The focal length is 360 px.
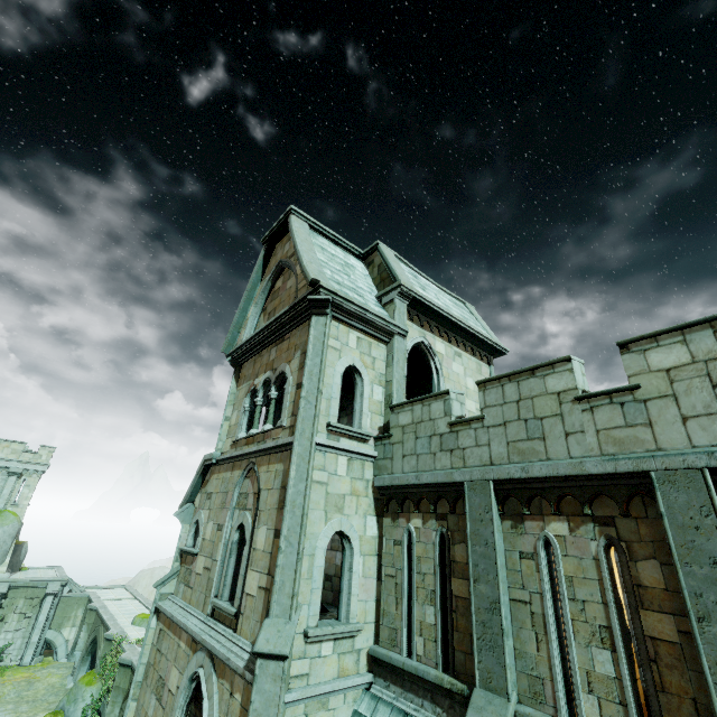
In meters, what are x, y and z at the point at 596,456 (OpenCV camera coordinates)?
(3.92, 1.62, 5.91)

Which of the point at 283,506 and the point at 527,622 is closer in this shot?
the point at 527,622

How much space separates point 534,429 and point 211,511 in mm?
10202

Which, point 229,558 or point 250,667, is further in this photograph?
point 229,558

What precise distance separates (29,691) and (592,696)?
3860cm

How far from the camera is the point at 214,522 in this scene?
11219 mm

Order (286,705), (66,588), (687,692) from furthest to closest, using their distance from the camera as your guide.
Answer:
(66,588) > (286,705) > (687,692)

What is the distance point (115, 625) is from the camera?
953 inches

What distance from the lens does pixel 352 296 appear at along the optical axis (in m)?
11.2

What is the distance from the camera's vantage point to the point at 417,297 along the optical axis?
41.1 feet

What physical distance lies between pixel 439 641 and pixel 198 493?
31.7ft

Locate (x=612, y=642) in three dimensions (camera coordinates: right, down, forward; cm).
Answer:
(367, 411, 519)

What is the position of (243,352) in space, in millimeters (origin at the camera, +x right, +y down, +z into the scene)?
(-4364, -234, 13625)

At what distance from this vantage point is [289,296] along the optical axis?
12492mm

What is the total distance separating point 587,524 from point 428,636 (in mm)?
4031

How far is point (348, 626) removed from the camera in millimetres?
7867

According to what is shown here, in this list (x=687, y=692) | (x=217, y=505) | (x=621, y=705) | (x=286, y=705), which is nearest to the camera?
(x=687, y=692)

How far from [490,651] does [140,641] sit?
81.5 ft

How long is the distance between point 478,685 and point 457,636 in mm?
818

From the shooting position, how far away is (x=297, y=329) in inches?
439

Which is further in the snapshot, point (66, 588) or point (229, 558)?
point (66, 588)

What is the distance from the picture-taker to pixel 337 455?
9.23 metres

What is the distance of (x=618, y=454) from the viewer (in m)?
5.69
